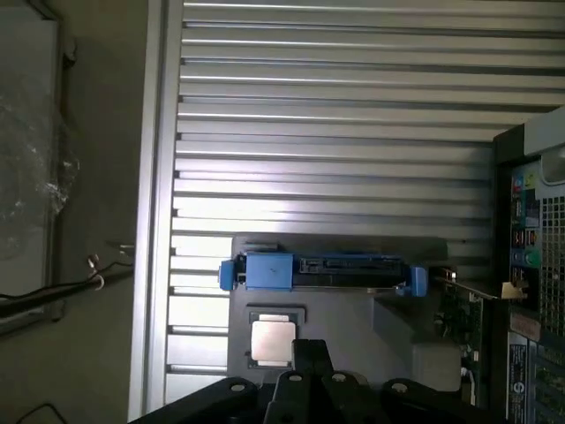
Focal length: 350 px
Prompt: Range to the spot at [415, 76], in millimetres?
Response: 359 mm

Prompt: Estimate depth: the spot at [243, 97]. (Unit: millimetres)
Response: 365 mm

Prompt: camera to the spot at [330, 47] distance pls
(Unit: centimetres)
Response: 36.4 cm

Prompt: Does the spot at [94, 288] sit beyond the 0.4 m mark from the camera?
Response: yep

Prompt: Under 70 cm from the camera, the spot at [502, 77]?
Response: yep

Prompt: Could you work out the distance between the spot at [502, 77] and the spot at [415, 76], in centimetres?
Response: 9.1 cm

